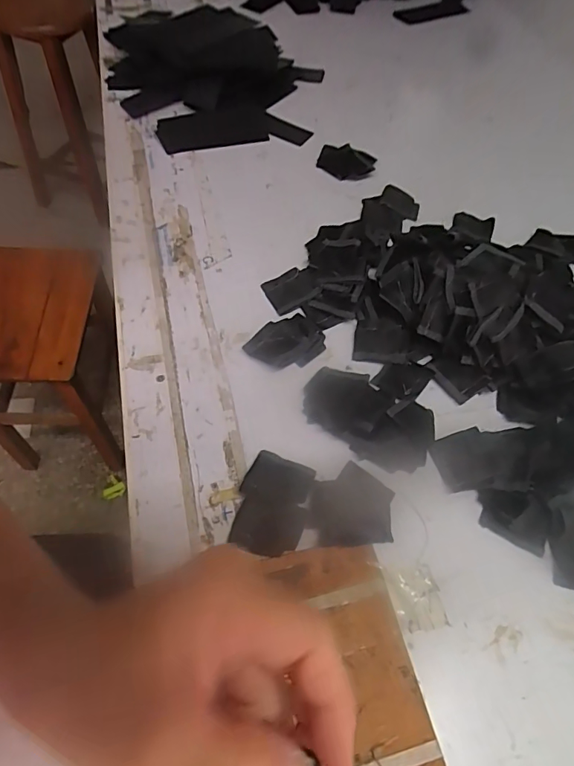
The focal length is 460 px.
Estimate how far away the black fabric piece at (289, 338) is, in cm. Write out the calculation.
Edge pixels: (242, 348), (325, 348)
Actual size ≈ 8.5 cm
Size in pixels = 325 − 242 = 83 px
Distance from the camera = focal length × actual size / size in pixels = 460 × 8.5 / 83 = 47.1 cm
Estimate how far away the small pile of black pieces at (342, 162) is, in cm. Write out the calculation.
Edge pixels: (322, 147), (371, 172)
Actual size ≈ 7.8 cm
Size in pixels = √((371 − 322)² + (172 − 147)²) = 55 px
Distance from the camera = focal length × actual size / size in pixels = 460 × 7.8 / 55 = 65.2 cm
